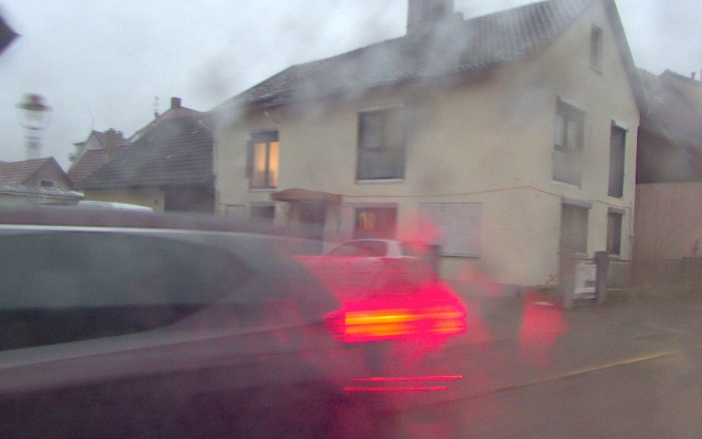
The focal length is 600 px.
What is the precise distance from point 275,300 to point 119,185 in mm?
29314

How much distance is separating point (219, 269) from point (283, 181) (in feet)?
61.0

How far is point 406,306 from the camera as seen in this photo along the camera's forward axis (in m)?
2.76

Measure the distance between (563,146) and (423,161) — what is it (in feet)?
13.2

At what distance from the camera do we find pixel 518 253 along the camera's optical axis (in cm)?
1571

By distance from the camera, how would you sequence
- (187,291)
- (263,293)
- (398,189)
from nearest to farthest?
1. (187,291)
2. (263,293)
3. (398,189)

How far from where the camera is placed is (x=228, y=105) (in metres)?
24.7

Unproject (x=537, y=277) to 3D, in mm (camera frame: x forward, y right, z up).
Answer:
(16160, 4966, -1503)

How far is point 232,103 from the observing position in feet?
80.7

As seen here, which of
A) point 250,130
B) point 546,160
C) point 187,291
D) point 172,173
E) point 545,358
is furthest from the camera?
point 172,173

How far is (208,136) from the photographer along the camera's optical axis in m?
28.1

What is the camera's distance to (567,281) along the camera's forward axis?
1366 centimetres

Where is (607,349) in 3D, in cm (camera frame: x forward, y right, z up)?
(854, 362, -176)

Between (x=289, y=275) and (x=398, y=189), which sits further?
(x=398, y=189)

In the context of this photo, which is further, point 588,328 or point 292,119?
point 292,119

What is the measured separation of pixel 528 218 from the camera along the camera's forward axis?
15.8 meters

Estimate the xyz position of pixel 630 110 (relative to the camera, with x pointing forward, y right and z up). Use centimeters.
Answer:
(2080, 946, 354)

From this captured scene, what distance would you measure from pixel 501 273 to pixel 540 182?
2.62 m

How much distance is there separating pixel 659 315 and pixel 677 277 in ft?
21.5

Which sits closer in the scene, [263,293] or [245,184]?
[263,293]

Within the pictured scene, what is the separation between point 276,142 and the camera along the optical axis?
21.0 meters

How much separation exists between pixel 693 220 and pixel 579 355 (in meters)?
14.8

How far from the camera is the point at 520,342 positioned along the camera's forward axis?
864 centimetres
